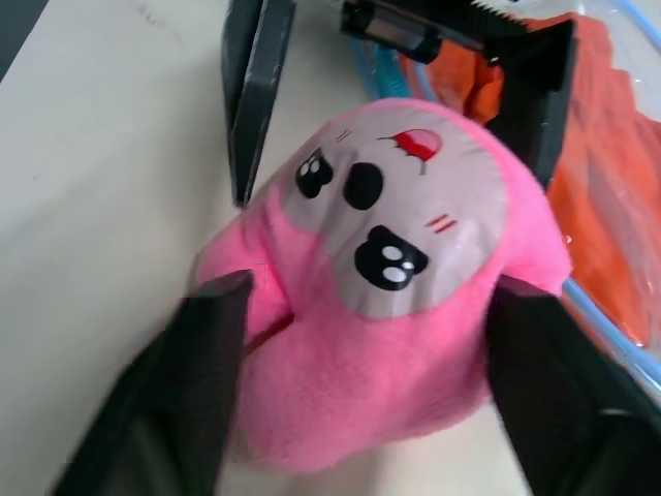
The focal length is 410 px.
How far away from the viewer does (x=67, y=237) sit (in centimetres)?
12.3

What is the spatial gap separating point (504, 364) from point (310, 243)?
0.157 ft

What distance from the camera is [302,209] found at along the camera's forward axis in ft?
0.321

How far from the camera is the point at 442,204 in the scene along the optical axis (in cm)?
8.0

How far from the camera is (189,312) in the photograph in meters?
0.073

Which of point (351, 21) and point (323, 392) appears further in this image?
point (351, 21)

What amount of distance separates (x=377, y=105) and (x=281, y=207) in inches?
1.37

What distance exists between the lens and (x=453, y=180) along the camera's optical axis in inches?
3.24

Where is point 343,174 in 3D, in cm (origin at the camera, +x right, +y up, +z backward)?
(0.4, 1.7, -9.2)

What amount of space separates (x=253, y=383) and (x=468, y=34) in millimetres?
124

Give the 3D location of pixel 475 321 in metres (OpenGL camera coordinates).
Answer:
(0.031, -0.015, -0.082)

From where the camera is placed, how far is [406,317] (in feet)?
0.253

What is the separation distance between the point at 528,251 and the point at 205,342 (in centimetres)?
6.7

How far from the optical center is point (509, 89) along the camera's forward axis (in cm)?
13.2

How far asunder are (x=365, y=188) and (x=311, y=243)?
0.018 metres

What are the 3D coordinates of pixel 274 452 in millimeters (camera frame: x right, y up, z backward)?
(-11, -44, -87)

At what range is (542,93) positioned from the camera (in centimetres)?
12.0

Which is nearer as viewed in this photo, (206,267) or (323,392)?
(323,392)

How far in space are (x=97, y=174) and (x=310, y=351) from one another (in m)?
0.099

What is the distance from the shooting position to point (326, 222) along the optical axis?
0.093 meters
